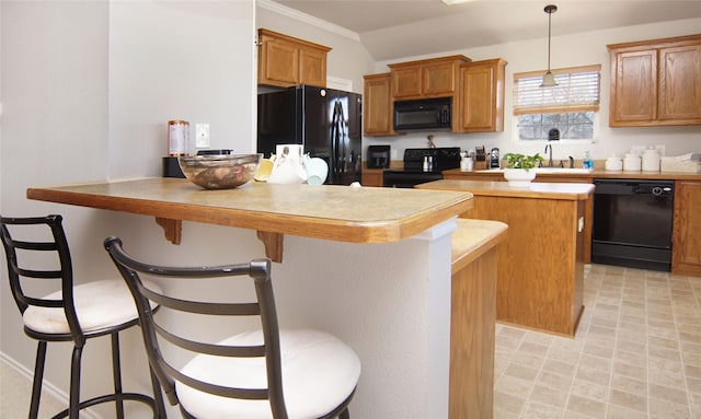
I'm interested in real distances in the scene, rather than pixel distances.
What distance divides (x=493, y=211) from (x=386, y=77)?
3.57 meters

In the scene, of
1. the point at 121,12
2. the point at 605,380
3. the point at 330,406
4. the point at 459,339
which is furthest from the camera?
the point at 605,380

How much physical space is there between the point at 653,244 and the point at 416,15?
3.38 meters

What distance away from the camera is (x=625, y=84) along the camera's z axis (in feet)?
15.3

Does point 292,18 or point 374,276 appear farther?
point 292,18

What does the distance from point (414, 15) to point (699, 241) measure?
3.60 meters

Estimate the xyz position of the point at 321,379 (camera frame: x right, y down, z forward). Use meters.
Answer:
(-0.06, 0.34, 0.95)

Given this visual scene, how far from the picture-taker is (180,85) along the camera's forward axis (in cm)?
212

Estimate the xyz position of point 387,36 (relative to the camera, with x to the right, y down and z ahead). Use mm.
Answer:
(468, -2205, 5984)

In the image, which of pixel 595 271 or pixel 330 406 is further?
pixel 595 271

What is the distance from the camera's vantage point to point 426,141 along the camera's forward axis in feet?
20.4

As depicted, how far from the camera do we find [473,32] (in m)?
5.45

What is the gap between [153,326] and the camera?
0.94 metres

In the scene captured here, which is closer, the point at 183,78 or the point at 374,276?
the point at 374,276

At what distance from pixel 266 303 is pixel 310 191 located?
613mm

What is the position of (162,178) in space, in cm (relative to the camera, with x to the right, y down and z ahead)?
(-79, -13, 197)

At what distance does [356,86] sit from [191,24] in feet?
14.0

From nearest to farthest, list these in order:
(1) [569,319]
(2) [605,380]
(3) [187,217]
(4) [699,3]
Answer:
(3) [187,217]
(2) [605,380]
(1) [569,319]
(4) [699,3]

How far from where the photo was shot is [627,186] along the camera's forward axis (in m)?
4.33

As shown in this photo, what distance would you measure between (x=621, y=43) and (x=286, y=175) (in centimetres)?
457

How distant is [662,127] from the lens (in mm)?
4773

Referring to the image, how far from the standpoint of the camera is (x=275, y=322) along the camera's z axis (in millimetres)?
755

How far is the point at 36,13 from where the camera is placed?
217cm
